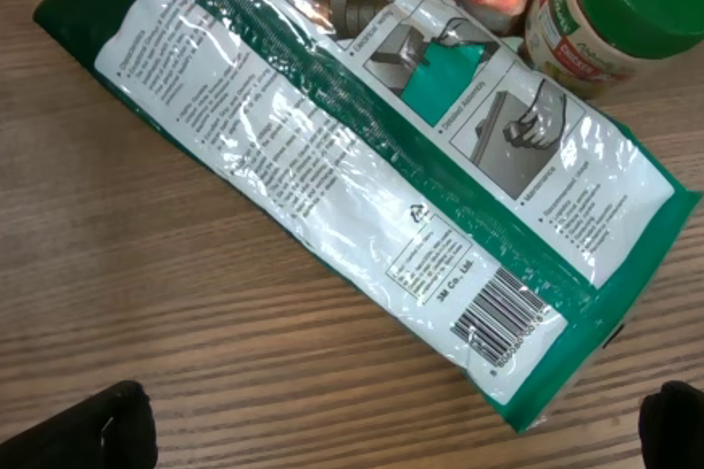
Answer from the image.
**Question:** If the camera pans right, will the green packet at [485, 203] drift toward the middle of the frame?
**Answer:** yes

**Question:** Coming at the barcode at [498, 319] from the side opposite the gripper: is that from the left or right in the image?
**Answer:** right

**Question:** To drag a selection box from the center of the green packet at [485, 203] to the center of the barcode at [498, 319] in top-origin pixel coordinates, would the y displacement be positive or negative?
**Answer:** positive

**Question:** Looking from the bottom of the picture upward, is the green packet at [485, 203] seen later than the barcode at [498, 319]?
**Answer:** yes

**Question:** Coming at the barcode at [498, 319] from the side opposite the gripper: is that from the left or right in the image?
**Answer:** right

